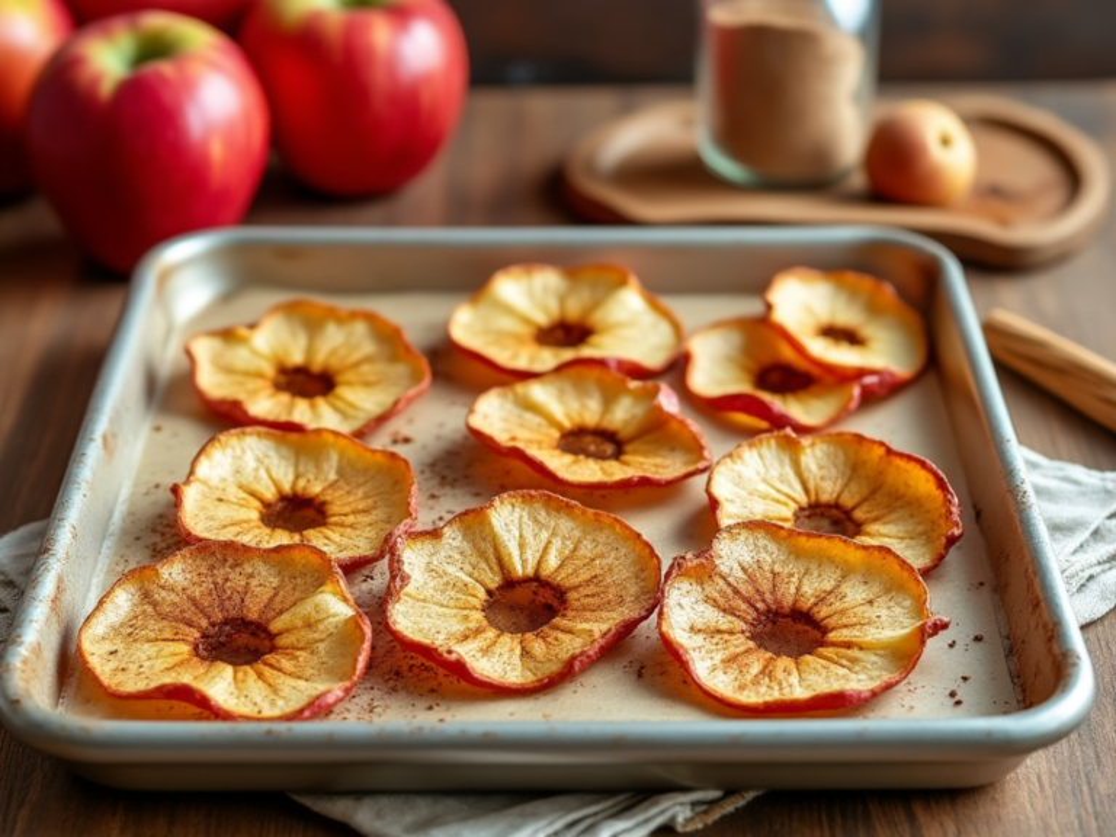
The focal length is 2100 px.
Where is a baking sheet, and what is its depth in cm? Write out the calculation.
Pixel: (483, 475)
Endpoints: (134, 475), (991, 599)
Size in pixels = √((991 − 134)² + (599 − 475)²) = 866 px
True size ≈ 23.9 cm
Distance from the camera = focal length × true size ÷ size in pixels = 2100 × 23.9 ÷ 866 = 58.0 cm
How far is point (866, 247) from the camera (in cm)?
66.1
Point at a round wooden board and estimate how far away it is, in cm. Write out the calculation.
Pixel: (983, 227)
Endpoints: (564, 175), (1105, 192)
Size in pixels = √((1105 − 564)² + (192 − 175)²) = 541 px
True size ≈ 18.8 cm
Distance from the camera = focal length × true size ÷ size in pixels = 2100 × 18.8 ÷ 541 = 73.0 cm
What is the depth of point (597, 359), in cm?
62.6
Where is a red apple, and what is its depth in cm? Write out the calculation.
Pixel: (147, 131)
Endpoints: (74, 233), (220, 32)
Size in pixels = √((220 − 74)² + (233 − 32)²) = 248 px
True size ≈ 8.0 cm
Distance from the camera = focal length × true size ÷ size in pixels = 2100 × 8.0 ÷ 248 = 67.7 cm
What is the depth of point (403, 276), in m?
0.671
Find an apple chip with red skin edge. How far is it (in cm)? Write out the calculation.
Pixel: (231, 632)
Endpoints: (80, 632), (371, 635)
Size in pixels = √((371 − 80)² + (635 − 632)²) = 291 px
True size ≈ 7.4 cm
Distance from the camera = focal length × true size ÷ size in pixels = 2100 × 7.4 ÷ 291 = 53.4 cm
